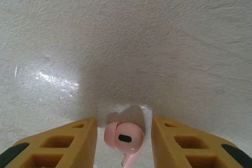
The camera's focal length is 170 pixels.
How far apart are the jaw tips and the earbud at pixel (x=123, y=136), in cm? 0.7
